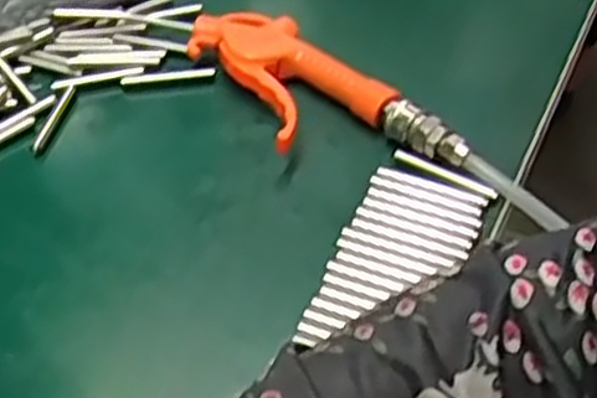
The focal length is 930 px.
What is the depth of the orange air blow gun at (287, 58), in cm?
53.3
